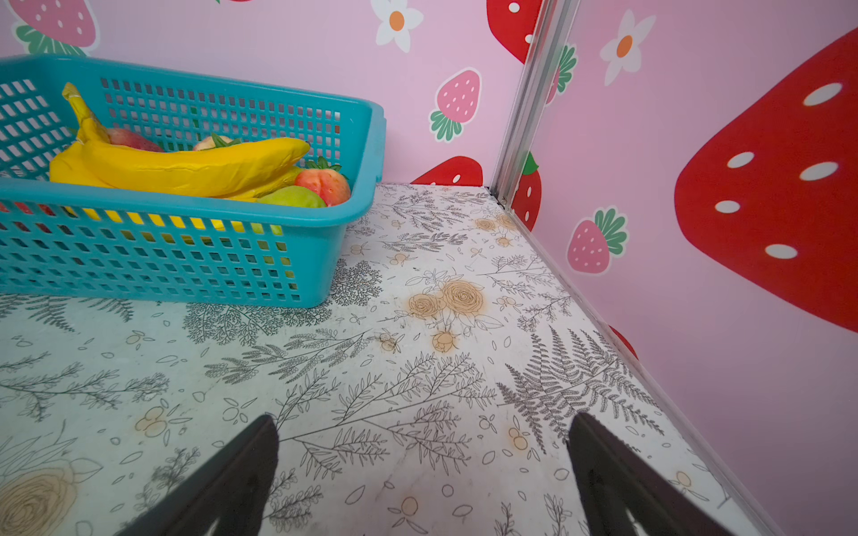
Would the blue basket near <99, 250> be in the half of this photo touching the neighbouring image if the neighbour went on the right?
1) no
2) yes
1
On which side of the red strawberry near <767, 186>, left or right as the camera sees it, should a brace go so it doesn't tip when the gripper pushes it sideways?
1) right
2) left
1
